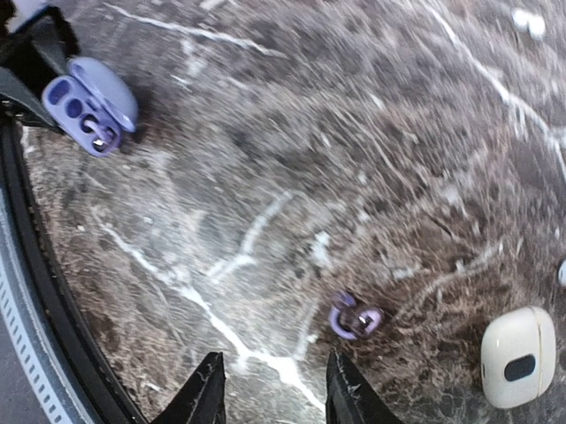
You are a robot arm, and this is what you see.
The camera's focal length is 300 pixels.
- If you stood beside the camera facing the same way as the lens, which side is the cream closed case @ 517,356 on, right or left?
- right
- Someone directly behind the camera, looking where it looks, wants to face the cream closed case @ 517,356. Should they turn right or left?
- right
